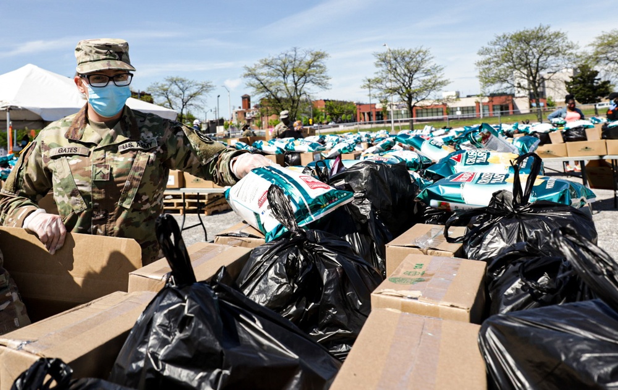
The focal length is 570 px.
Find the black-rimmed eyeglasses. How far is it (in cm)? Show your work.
Position in the image: (106, 79)
Edges: (80, 76), (132, 78)
Span in the image = √((132 - 80)² + (78 - 76)²) = 52 px
Real span ≈ 15.4 cm
Distance from the camera = focal length · real span / span in the image = 570 · 15.4 / 52 = 168.8 cm
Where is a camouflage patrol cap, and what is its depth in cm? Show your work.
Position in the image: (102, 55)
Edges: (75, 55), (128, 54)
Span in the image = √((128 - 75)² + (55 - 54)²) = 53 px
Real span ≈ 15.1 cm
Distance from the camera = focal length · real span / span in the image = 570 · 15.1 / 53 = 162.4 cm
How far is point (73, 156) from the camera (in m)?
1.642
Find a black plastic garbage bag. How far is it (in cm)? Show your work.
Position in the image: (311, 280)
Edges: (268, 190), (359, 331)
Span in the image = √((359 - 268)² + (331 - 190)²) = 168 px
Real span ≈ 37.1 cm
Distance from the camera = focal length · real span / span in the image = 570 · 37.1 / 168 = 125.9 cm
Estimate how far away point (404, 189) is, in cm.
195.4
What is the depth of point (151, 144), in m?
1.711
